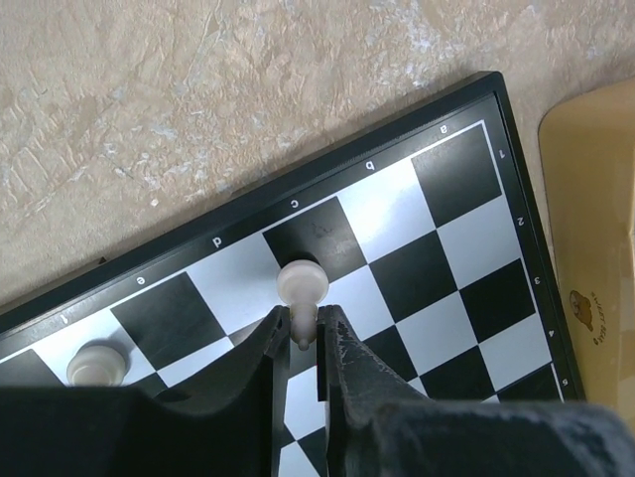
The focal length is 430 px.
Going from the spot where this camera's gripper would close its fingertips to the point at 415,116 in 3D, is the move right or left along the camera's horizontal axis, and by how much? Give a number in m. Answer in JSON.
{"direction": "right", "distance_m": 0.039}

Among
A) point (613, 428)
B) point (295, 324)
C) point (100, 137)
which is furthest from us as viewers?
point (100, 137)

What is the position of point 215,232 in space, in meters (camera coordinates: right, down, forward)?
(-0.037, -0.002, 0.158)

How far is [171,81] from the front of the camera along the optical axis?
156 mm

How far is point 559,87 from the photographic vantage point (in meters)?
0.181

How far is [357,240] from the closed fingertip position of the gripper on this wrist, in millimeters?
38

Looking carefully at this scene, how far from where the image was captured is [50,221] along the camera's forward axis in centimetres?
16.3

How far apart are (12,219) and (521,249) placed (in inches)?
8.05

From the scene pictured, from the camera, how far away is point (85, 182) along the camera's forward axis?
0.161 metres

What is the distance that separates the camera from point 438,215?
17.2 centimetres

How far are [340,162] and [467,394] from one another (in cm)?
13.0

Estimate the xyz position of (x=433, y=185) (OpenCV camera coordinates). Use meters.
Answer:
(0.046, -0.021, 0.167)

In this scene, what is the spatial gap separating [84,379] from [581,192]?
0.672 feet

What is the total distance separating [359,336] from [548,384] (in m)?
0.109

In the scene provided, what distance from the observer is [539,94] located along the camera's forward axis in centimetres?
18.1

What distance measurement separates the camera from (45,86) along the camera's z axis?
0.492 ft

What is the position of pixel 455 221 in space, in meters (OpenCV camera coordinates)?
(0.057, -0.007, 0.174)

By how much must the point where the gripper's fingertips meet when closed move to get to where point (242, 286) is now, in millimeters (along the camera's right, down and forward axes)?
(-27, -8, 18)

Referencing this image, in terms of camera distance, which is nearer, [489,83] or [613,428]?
[613,428]

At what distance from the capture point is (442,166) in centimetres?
16.6

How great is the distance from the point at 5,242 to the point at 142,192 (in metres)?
0.054

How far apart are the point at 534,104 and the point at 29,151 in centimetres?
20.1

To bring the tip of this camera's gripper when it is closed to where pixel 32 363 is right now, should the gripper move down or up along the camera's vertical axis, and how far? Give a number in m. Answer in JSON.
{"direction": "down", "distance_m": 0.020}

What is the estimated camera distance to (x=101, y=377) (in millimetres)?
159

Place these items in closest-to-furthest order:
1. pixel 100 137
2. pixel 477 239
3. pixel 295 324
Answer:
pixel 295 324 → pixel 100 137 → pixel 477 239

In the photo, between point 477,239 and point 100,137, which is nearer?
point 100,137
